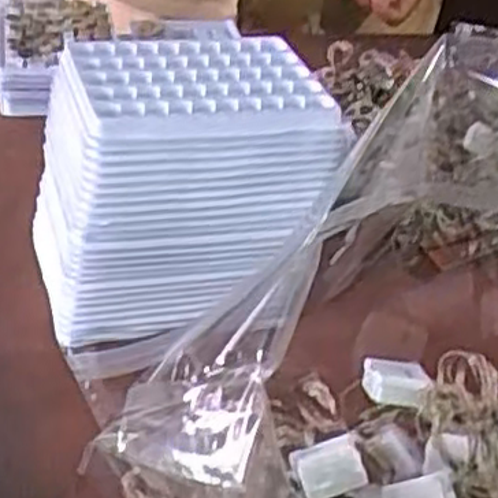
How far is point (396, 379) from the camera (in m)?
0.40
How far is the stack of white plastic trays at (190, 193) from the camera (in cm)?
48.6
